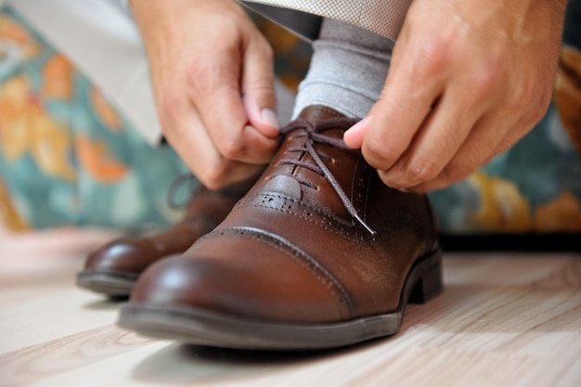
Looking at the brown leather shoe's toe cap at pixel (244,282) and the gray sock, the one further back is the gray sock.
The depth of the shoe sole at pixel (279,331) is 51.5 cm.
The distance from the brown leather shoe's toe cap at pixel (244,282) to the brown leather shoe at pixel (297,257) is 4.6 cm.
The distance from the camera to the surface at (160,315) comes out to 49.3 cm.
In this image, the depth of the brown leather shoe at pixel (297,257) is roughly 55.3 cm.
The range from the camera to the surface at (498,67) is 55.4 cm.
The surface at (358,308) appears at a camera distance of 56.0 cm.
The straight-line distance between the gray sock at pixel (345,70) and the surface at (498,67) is 12.2 cm.
